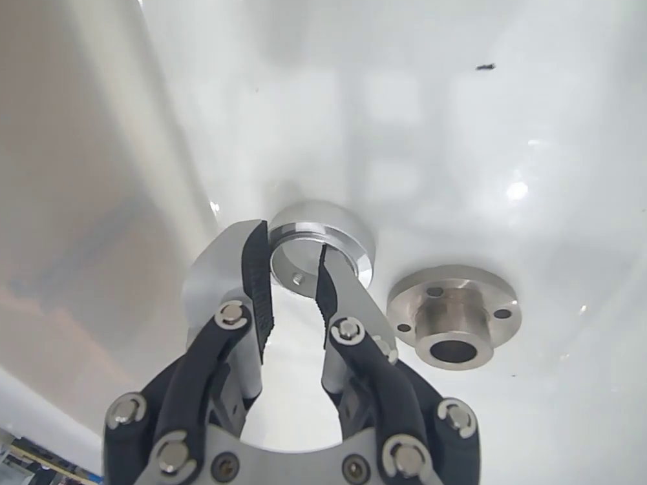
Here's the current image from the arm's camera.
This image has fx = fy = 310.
The width across the round grey metal hub at (454, 313) works out to 4.2 centimeters.
